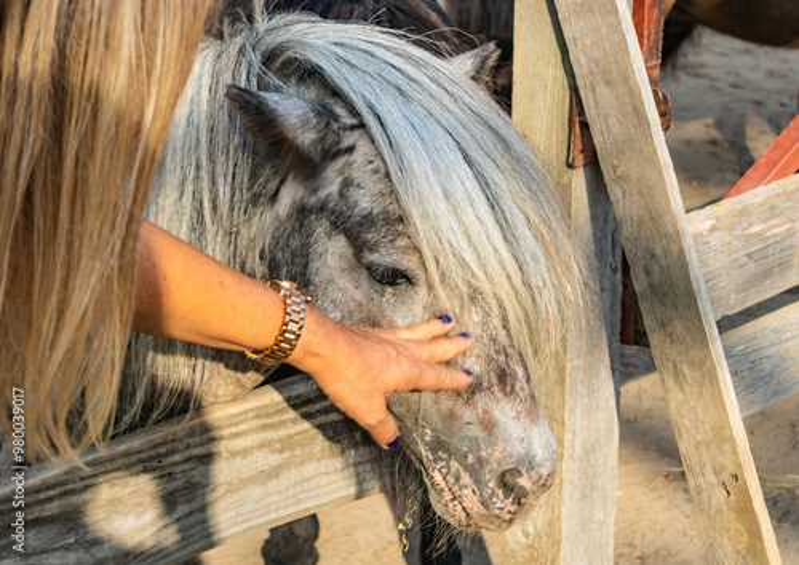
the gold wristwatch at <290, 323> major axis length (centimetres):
6.5
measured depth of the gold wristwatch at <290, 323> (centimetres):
95.2
